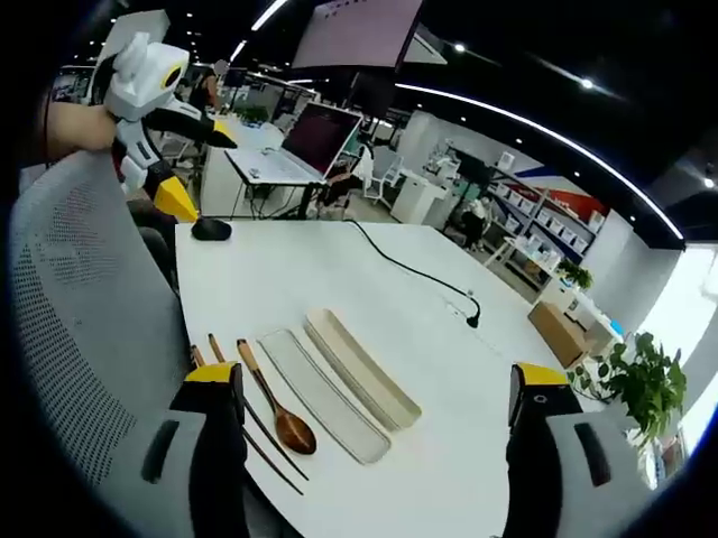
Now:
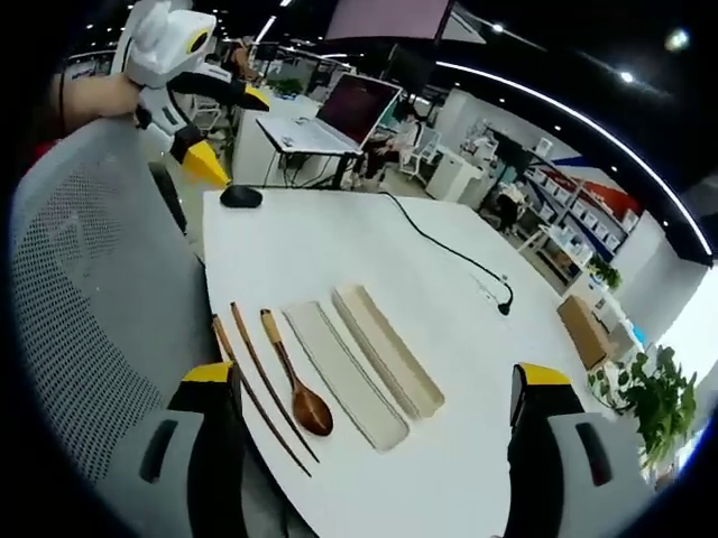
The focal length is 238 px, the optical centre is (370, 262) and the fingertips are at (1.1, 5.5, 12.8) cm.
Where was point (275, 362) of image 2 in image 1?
[255, 389]
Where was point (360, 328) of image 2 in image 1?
[333, 352]
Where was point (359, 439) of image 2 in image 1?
[343, 455]
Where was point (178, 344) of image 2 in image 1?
[158, 377]
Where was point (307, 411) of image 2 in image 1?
[291, 433]
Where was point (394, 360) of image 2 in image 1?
[368, 379]
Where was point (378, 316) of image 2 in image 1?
[349, 339]
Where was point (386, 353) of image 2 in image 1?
[360, 373]
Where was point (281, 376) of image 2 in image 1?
[261, 401]
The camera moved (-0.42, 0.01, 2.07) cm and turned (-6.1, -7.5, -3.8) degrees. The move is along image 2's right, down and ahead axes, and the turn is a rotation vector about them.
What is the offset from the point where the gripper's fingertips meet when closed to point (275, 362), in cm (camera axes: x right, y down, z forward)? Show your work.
In image 1: (255, 389)
Lens distortion: too large to triangulate
Depth by eye: about 26.0 cm
Right of the camera: about -11.8 cm
Down from the camera: about 12.5 cm
From the fingertips = (right, down, depth) - fingertips = (-11.8, 12.5, 26.0) - (1.1, 5.5, 12.8) = (-12.9, 7.0, 13.2) cm
Is that point where the fingertips would close? no
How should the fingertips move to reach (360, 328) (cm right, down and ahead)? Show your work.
In image 1: (333, 352)
Lens distortion: small
With the camera's turn undone = (333, 352) rotated by (6.1, 7.5, 3.8) degrees = (360, 322)
Parallax in y = 322 - 328 = -6 px, too small to triangulate
Depth by eye: about 34.6 cm
Right of the camera: about -1.5 cm
Down from the camera: about 9.9 cm
From the fingertips = (right, down, depth) - fingertips = (-1.5, 9.9, 34.6) - (1.1, 5.5, 12.8) = (-2.6, 4.4, 21.8) cm
Is that point where the fingertips would close? no
